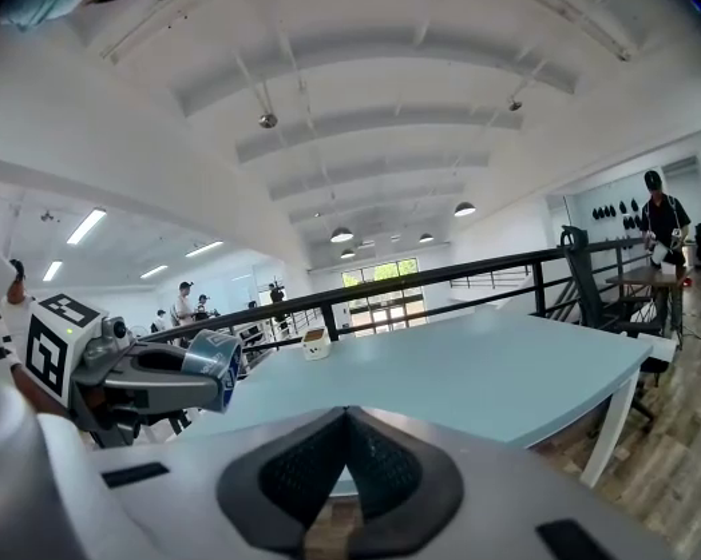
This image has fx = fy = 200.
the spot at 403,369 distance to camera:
21.6 inches.
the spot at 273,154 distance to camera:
131.3 inches.
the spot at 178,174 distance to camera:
70.1 inches.
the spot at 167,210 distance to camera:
62.8 inches.
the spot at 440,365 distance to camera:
20.4 inches.
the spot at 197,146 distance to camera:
84.4 inches.
